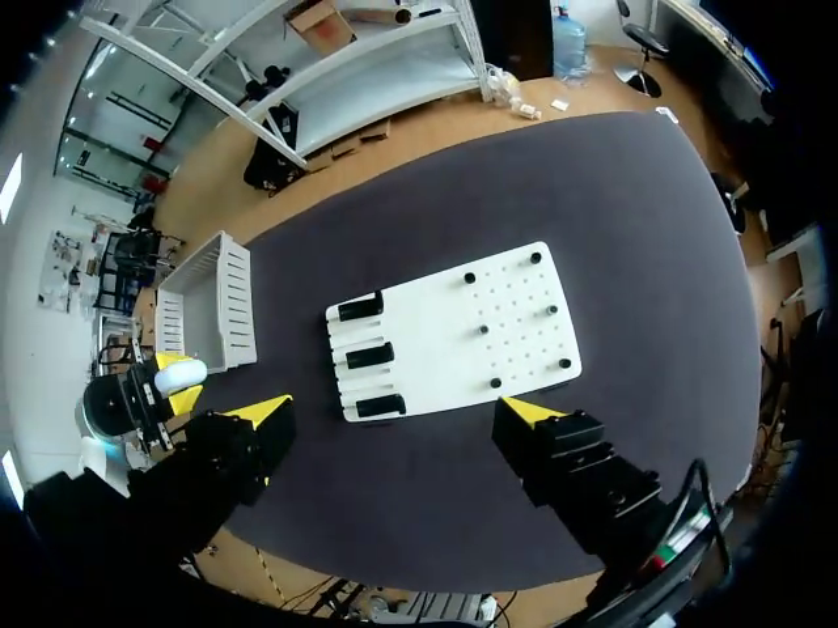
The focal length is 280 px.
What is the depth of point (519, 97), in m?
1.030
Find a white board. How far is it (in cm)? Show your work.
Position in the image: (447, 365)
Edge pixels: (434, 275), (467, 405)
Size in the image = √((467 - 434)² + (405 - 275)²) = 134 px
Real size ≈ 15.6 cm
Distance from the camera = focal length × real size / size in the image = 280 × 15.6 / 134 = 32.6 cm
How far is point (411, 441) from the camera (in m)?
0.315
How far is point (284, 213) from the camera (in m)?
1.486
